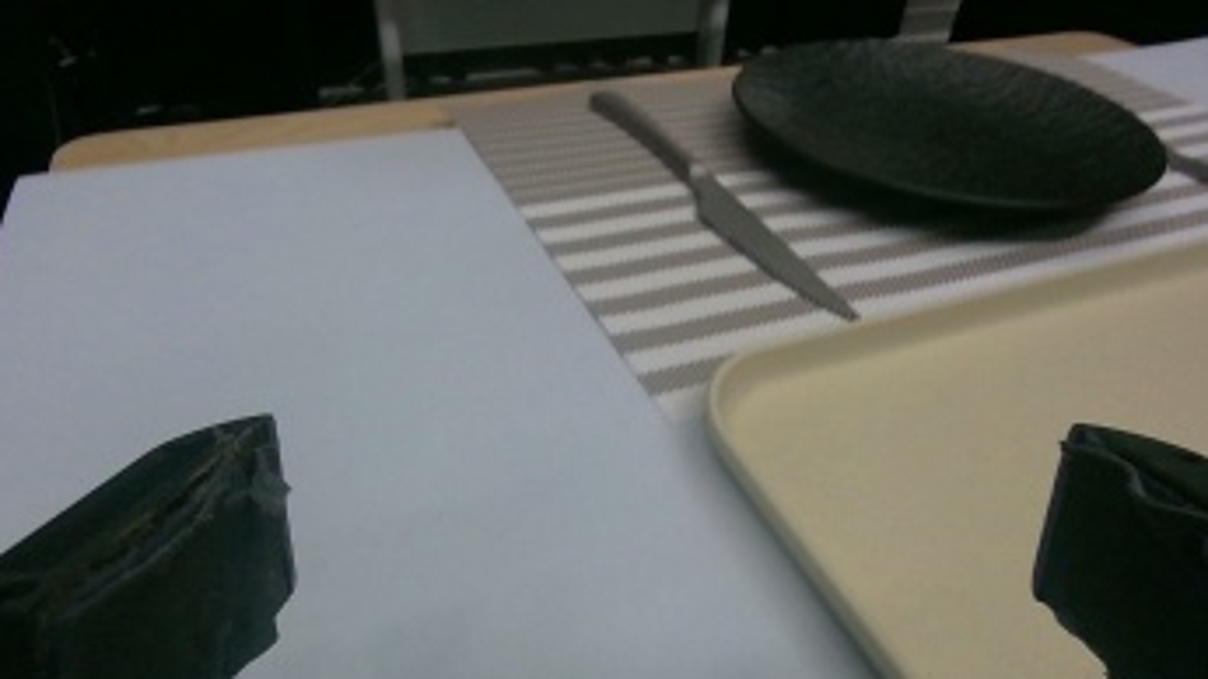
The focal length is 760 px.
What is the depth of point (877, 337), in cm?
26.1
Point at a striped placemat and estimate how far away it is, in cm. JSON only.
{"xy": [681, 302], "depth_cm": 28.9}
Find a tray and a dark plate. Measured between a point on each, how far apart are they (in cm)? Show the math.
Tray: at (894, 421), depth ≈ 23.9 cm
Dark plate: at (943, 124), depth ≈ 40.8 cm
Gap across the image ≈ 18.7 cm
Depth gap = 40.8 - 23.9 = 16.9 cm
Straight-line distance = √(gap across the image² + depth gap²) = √(18.7² + 16.9²) = 25.2 cm
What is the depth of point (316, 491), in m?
0.214
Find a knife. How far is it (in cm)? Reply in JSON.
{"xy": [730, 218], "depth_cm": 33.4}
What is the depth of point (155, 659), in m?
0.065
